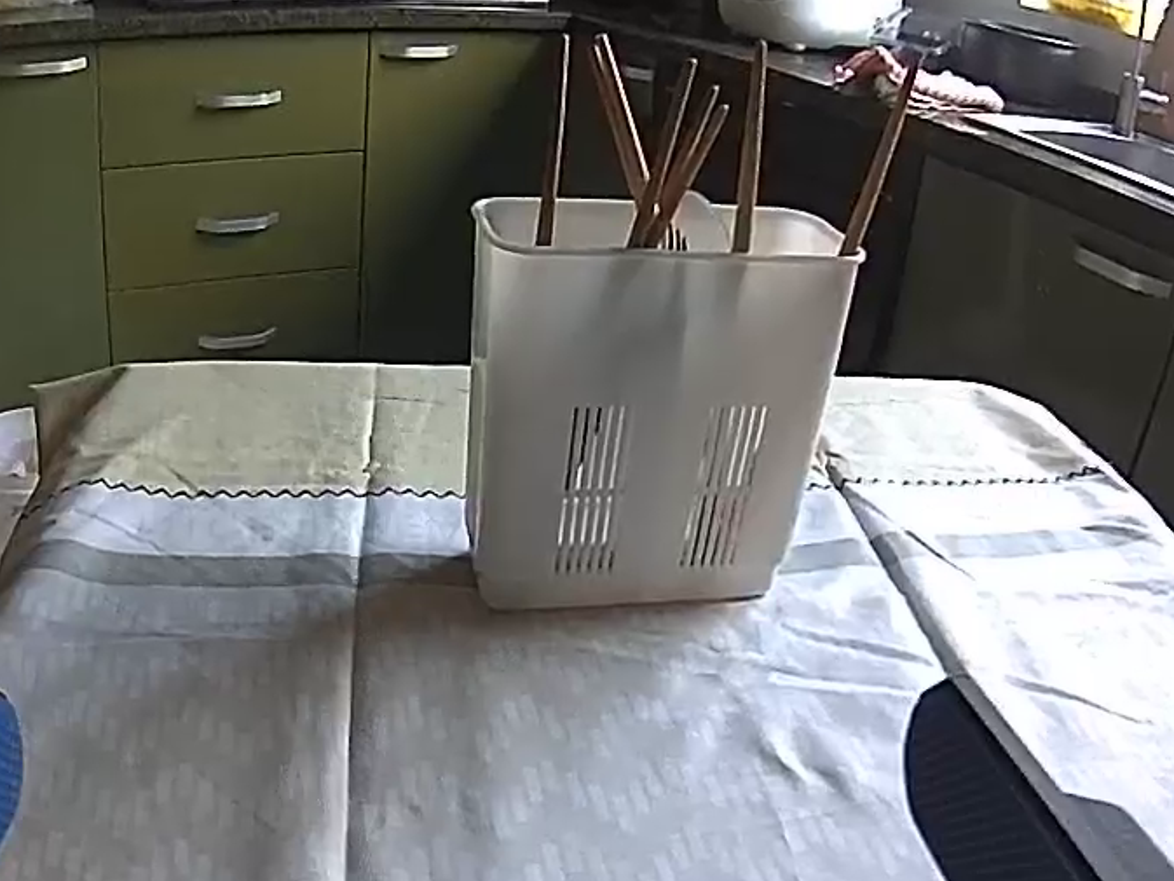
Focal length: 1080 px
the utensil holder width estimate: 14 centimetres.
the utensil holder depth from viewpoint: 39 centimetres.
